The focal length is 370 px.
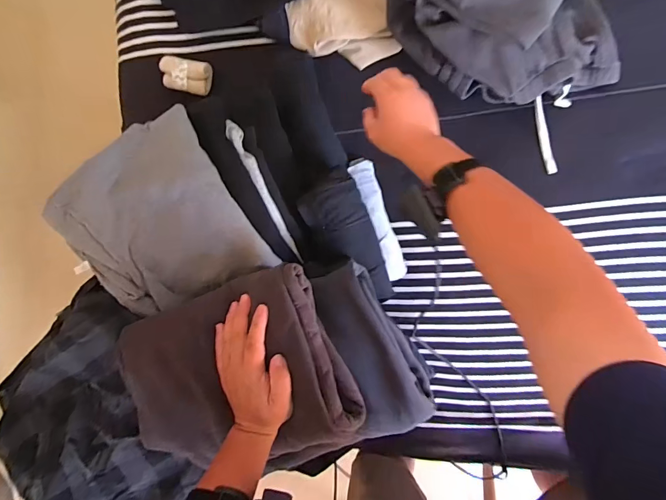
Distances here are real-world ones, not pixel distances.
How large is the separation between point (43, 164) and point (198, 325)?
1.37 meters

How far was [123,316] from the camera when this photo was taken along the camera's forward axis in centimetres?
52.6

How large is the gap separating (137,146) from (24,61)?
1287 millimetres

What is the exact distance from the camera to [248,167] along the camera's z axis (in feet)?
1.77

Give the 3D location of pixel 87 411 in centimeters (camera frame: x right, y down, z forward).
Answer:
(-33.3, 21.8, 54.0)

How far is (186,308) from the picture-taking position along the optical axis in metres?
0.51

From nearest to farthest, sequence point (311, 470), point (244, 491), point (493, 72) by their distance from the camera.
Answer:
point (244, 491) → point (493, 72) → point (311, 470)

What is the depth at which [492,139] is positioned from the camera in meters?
0.63

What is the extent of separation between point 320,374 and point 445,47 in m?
0.49

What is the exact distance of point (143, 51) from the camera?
0.71 meters

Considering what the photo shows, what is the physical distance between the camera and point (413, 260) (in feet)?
2.22

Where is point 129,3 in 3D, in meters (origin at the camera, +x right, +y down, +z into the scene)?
(-0.400, -0.488, 0.720)

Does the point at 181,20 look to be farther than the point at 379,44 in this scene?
Yes

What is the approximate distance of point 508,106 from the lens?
0.59 meters

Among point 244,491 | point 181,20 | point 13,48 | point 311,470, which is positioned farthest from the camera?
point 13,48

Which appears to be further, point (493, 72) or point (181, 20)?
point (181, 20)

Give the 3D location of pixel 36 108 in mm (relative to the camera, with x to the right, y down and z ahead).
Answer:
(-1074, -516, 1368)

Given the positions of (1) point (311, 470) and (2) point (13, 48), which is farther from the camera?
(2) point (13, 48)

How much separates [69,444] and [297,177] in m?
0.49

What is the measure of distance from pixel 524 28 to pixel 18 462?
87.6 centimetres

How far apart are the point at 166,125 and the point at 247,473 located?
1.519 feet

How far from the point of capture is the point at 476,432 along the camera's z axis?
30.28 inches

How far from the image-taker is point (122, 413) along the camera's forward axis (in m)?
0.55
